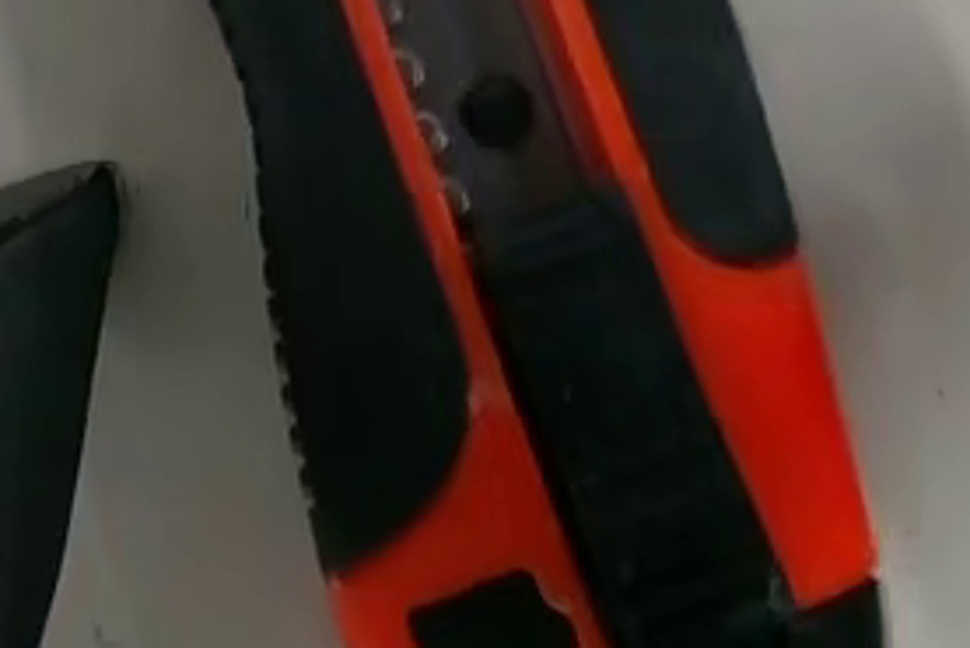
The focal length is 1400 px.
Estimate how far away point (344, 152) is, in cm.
9.1
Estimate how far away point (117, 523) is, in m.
0.096
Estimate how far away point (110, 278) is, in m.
0.100
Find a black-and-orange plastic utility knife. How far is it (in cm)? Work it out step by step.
Pixel: (463, 173)
Opposite edges: (254, 150), (740, 31)
Size in pixels = sqrt((740 - 254)**2 + (150 - 31)**2) = 500 px
True size ~ 3.4 cm
Depth = focal length * true size / size in pixels = 1400 * 3.4 / 500 = 9.5 cm
